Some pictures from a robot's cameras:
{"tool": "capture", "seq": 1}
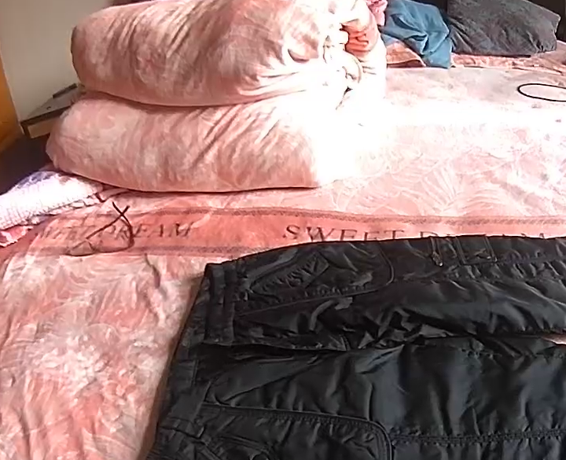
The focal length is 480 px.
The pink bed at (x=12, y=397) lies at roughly 57.2 cm from the camera.
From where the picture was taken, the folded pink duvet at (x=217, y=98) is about 87.1 cm away.
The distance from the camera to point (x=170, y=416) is 48.6 cm.
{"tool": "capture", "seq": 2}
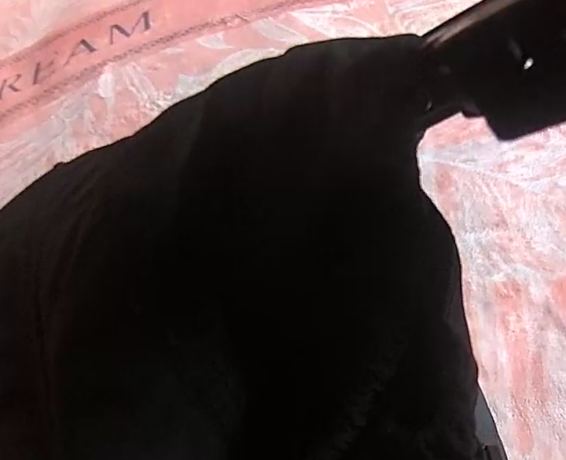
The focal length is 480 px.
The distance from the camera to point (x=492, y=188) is 26.0 cm.
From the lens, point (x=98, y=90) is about 36.2 cm away.
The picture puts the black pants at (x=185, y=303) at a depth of 14.7 cm.
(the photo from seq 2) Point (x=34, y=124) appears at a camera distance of 35.6 cm.
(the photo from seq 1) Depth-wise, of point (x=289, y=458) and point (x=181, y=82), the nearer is point (x=289, y=458).
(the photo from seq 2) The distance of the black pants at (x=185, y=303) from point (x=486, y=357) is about 14.2 cm.
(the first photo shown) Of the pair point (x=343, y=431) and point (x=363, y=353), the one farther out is point (x=363, y=353).
